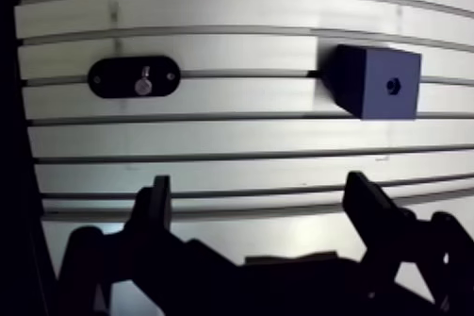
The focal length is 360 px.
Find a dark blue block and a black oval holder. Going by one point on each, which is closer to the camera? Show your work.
Dark blue block: pixel (370, 74), depth ≈ 33.5 cm
Black oval holder: pixel (141, 76), depth ≈ 39.0 cm
Compare the depths: 33.5 < 39.0
Closer: dark blue block
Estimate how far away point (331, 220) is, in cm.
45.8
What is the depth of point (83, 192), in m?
0.45
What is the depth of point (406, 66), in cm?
33.3
